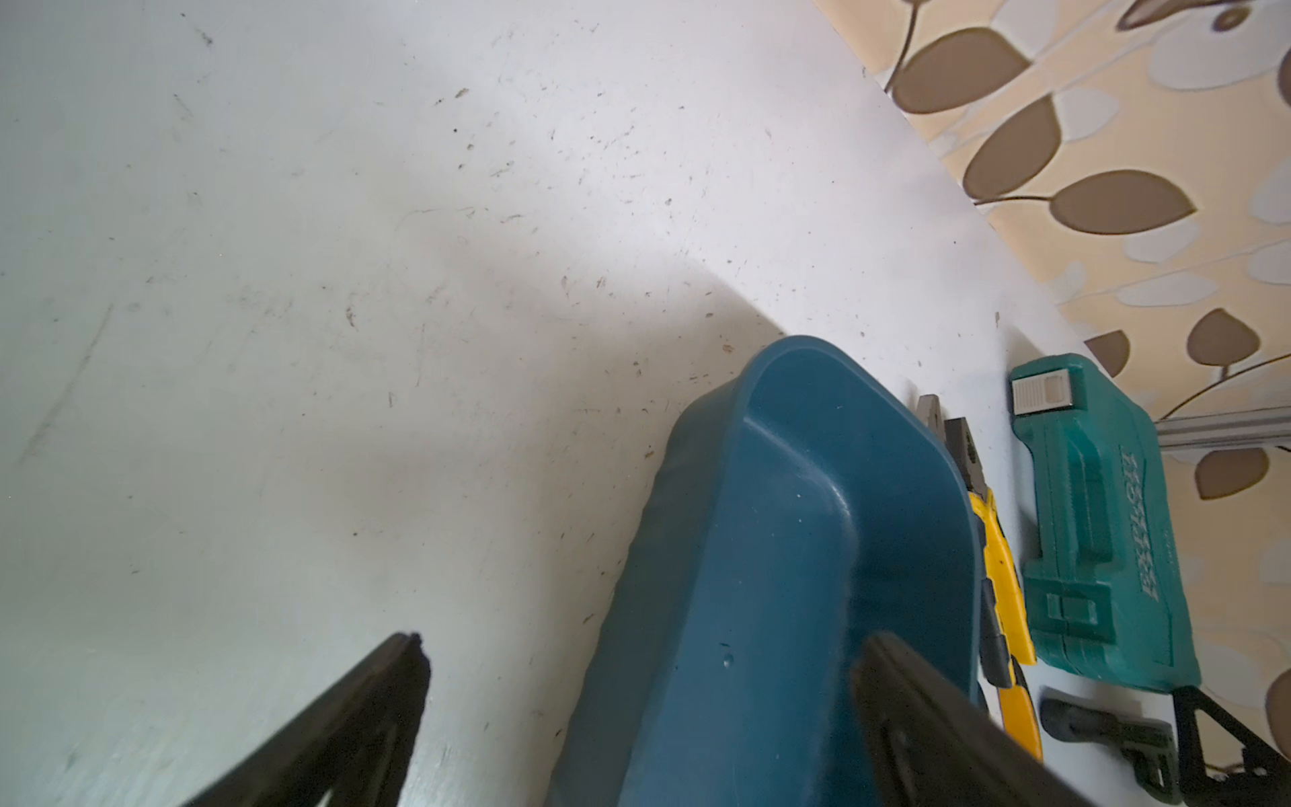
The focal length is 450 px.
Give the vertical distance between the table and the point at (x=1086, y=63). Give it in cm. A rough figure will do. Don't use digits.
ten centimetres
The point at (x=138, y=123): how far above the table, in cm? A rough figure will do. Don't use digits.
zero centimetres
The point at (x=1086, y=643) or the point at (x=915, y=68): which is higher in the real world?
the point at (x=1086, y=643)
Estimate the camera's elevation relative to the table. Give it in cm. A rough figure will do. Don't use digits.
eighteen centimetres
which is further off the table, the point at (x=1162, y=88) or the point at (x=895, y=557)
the point at (x=1162, y=88)
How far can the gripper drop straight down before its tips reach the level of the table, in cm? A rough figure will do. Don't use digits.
nine centimetres
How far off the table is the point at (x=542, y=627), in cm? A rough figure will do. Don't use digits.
zero centimetres
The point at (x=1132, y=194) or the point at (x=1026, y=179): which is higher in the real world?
the point at (x=1132, y=194)
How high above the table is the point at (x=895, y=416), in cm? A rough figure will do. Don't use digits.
six centimetres
